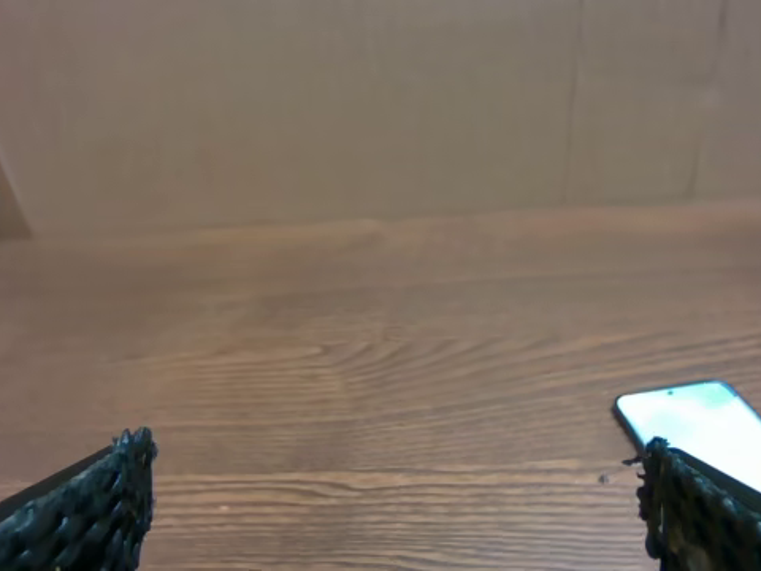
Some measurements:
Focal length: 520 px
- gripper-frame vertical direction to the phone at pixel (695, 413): down
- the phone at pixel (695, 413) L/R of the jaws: right
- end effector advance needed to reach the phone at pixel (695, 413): 0.17 metres
